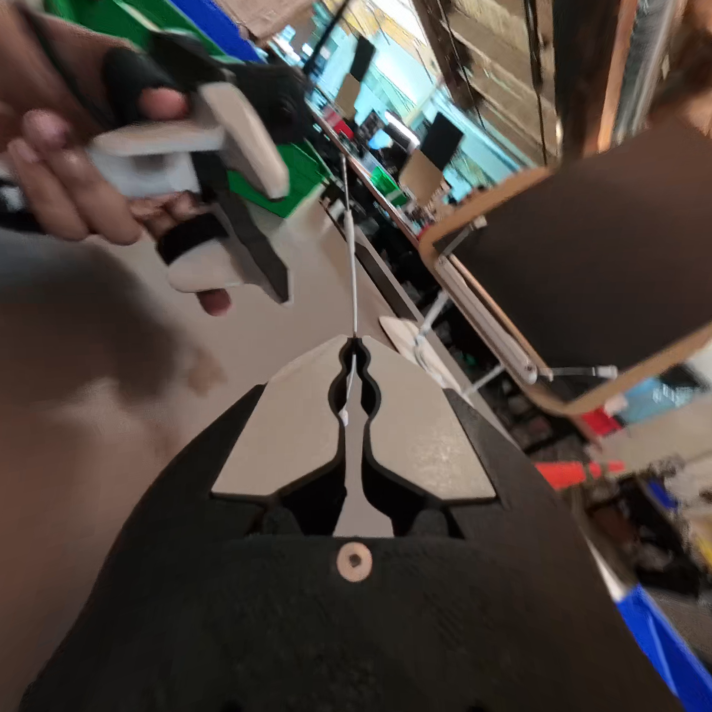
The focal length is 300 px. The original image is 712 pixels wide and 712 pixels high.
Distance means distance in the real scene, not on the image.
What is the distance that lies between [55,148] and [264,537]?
184 mm

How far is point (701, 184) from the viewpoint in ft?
1.37

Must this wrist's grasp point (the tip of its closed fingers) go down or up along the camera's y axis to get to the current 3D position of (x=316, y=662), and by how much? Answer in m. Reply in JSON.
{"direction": "down", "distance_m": 0.048}

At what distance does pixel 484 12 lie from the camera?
4.91 m

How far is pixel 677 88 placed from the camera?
3.09 meters

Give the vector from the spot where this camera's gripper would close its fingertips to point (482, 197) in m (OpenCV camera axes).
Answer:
(0.196, -0.239, 0.317)

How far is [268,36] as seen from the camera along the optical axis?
89.1 centimetres

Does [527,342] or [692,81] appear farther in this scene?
[692,81]

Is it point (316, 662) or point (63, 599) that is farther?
point (63, 599)

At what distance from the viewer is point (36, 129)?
124 millimetres

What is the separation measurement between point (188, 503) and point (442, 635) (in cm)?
5.2

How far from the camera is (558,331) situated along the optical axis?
0.38 metres

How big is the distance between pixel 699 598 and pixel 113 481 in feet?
16.42

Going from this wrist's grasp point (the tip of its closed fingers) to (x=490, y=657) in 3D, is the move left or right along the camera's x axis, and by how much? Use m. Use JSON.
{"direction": "right", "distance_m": 0.019}

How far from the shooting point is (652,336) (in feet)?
1.16

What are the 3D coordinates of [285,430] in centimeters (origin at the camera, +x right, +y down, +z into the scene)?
(-1.9, 2.0, 8.0)

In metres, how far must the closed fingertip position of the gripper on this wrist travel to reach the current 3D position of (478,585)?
0.11

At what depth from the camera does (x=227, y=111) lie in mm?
115

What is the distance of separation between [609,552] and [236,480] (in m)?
4.61

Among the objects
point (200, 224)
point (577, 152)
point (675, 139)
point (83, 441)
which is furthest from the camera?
point (577, 152)

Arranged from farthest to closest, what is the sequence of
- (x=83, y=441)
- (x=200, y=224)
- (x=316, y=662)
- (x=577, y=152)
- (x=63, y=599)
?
(x=577, y=152) → (x=200, y=224) → (x=83, y=441) → (x=63, y=599) → (x=316, y=662)

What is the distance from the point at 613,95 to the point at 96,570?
509.5 centimetres

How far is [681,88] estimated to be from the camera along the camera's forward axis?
10.091 ft

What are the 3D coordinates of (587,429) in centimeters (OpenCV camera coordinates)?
(108.8, 34.6, 140.4)

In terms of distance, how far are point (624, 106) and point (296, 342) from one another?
13.918 ft

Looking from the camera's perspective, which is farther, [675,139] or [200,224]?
[675,139]

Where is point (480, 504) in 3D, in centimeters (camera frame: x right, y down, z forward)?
(2.7, 3.2, 6.4)
